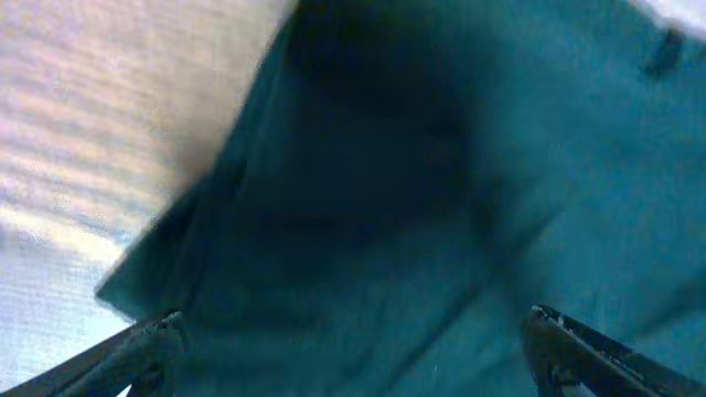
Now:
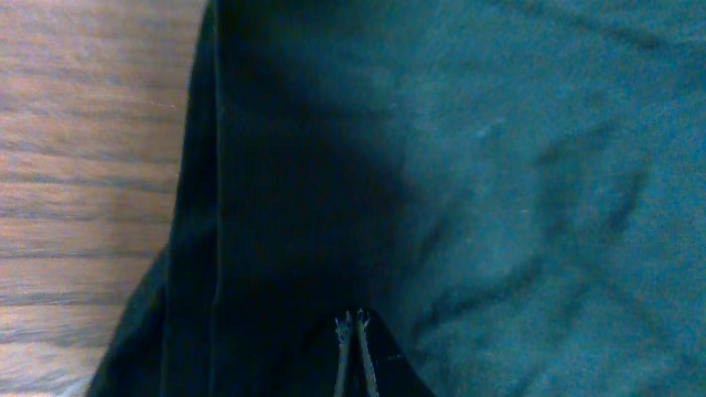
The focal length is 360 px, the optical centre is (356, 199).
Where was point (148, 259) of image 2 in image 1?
[197, 168]
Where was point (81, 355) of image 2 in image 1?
[136, 217]
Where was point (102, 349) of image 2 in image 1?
[150, 218]
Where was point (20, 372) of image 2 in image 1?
[99, 214]
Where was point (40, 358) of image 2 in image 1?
[112, 210]
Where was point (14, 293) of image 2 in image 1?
[109, 163]
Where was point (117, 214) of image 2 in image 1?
[186, 132]
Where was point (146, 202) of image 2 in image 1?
[207, 129]
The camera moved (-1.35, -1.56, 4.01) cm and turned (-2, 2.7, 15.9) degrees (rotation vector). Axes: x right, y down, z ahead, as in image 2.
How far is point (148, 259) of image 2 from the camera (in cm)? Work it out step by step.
Same point in image 1: (197, 168)
Lens distortion: small
Corrected for the turn = (197, 168) rotated by (2, -2.7, -15.9) degrees = (172, 203)
Disparity in y = 203 − 259 = -56 px
Pixels from centre = 203 − 199 = 4 px
Depth = (focal length × move down − pixels from centre × move ahead) ÷ disparity = (360 × (-1.56) − 4 × 4.01) ÷ (-56) = (-561.6 − 16.04) ÷ (-56) = -577.64 ÷ (-56) = 10.3 cm
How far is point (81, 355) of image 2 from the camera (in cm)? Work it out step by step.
Same point in image 1: (136, 217)
Lens distortion: small
Corrected for the turn = (136, 217) rotated by (2, -2.7, -15.9) degrees = (125, 268)
Disparity in y = 268 − 355 = -87 px
Pixels from centre = 268 − 199 = 69 px
Depth = (focal length × move down − pixels from centre × move ahead) ÷ disparity = (360 × (-1.56) − 69 × 4.01) ÷ (-87) = (-561.6 − 276.69) ÷ (-87) = -838.29 ÷ (-87) = 9.6 cm
